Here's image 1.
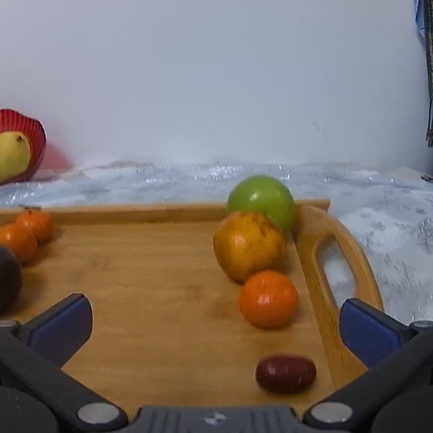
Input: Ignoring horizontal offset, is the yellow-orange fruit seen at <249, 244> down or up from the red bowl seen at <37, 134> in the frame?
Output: down
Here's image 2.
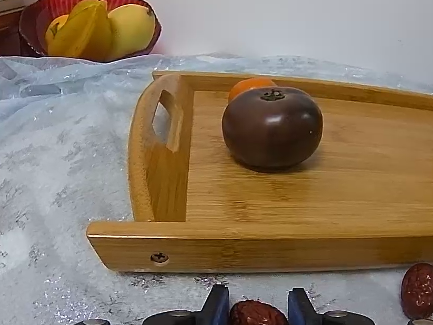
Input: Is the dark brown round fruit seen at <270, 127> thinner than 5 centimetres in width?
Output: No
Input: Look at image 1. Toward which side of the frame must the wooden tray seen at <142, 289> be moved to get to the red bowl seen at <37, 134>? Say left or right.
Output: left
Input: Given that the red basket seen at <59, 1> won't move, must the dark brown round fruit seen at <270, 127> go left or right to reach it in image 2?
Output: left
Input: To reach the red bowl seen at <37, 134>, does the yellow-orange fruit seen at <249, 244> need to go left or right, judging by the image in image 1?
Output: left
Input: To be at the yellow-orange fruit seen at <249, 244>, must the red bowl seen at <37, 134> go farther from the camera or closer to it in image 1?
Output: closer
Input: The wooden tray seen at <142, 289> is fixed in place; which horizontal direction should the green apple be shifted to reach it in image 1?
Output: left
